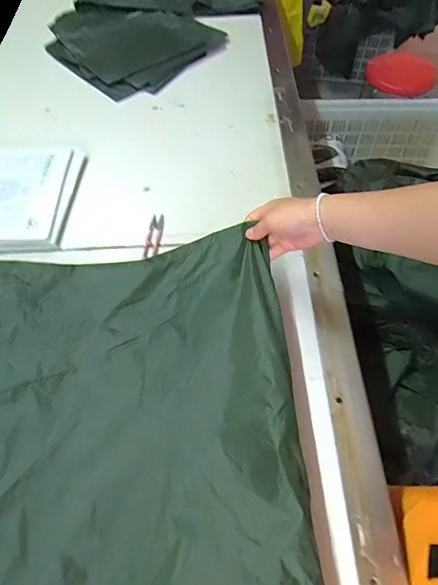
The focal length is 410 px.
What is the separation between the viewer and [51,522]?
427 millimetres

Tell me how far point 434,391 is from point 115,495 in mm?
732

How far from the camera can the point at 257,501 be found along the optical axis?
15.46 inches

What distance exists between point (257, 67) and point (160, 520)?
0.875 meters

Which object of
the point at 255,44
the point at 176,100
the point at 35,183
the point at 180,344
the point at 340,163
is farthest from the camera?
the point at 340,163

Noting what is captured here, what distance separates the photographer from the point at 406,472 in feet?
2.749

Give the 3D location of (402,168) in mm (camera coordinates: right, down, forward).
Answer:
(476, -321, 1053)

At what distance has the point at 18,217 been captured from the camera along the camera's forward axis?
0.655m

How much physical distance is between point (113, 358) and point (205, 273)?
6.31 inches

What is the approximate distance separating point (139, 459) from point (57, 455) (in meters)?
0.093

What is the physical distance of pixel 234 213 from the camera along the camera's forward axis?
686 mm

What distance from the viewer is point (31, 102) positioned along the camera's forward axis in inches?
33.62

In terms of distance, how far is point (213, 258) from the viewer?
52.4 cm

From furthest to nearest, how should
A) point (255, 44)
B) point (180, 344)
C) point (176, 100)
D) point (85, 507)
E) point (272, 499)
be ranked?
point (255, 44), point (176, 100), point (180, 344), point (85, 507), point (272, 499)

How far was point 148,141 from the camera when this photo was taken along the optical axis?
0.793 m

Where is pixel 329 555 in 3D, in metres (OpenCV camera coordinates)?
(0.116, 0.276, 0.427)

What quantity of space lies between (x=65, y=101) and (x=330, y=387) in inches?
30.04

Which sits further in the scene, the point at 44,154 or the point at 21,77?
the point at 21,77

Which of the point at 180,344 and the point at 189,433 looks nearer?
the point at 189,433

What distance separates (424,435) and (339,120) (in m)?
1.253

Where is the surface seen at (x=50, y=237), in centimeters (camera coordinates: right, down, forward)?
(-26.1, -8.4, 63.4)

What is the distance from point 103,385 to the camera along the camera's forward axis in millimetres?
507
